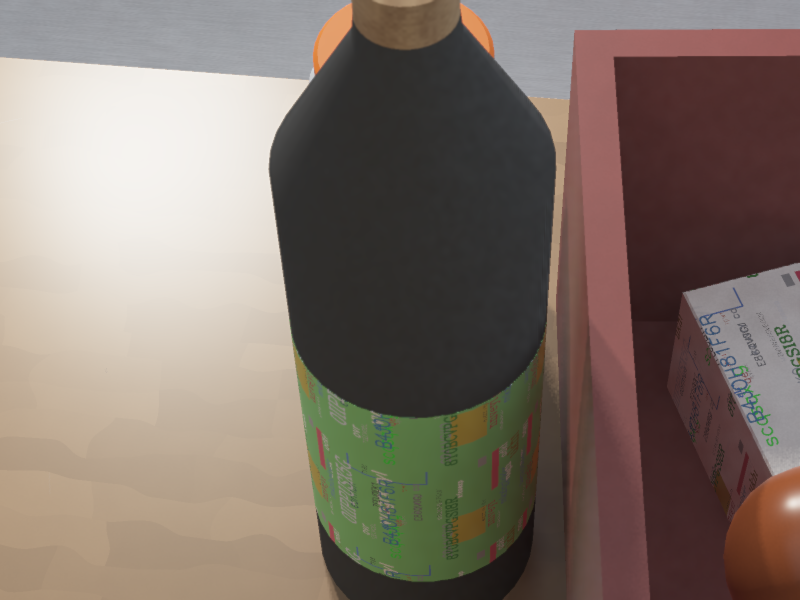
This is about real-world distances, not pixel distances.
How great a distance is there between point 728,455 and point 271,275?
230 millimetres

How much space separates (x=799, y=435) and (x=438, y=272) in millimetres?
212

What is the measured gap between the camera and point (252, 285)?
797mm

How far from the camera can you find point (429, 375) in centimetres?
54.9

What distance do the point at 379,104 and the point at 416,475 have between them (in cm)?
16.1

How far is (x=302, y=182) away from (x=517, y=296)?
7.7cm

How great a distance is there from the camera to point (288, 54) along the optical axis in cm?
211.6

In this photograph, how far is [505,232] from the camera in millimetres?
509

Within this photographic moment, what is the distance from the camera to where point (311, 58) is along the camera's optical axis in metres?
2.111

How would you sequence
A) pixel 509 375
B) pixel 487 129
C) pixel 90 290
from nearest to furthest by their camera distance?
pixel 487 129
pixel 509 375
pixel 90 290

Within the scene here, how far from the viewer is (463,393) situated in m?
0.561

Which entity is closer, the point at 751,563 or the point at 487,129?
the point at 487,129

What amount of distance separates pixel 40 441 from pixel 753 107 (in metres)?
0.331

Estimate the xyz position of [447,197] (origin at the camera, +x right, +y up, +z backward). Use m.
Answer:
(0.014, 0.029, -0.497)

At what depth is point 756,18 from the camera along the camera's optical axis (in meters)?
2.128

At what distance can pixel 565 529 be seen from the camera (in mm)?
707

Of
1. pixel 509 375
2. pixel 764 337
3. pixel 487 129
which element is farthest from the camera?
pixel 764 337

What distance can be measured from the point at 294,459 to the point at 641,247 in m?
0.172

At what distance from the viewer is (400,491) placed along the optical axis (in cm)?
60.8

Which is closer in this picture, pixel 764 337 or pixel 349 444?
pixel 349 444

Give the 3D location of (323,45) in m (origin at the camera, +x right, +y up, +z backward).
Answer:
(-0.031, 0.102, -0.695)

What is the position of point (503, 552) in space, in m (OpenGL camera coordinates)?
(0.040, -0.097, -0.667)

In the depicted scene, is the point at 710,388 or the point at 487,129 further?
the point at 710,388
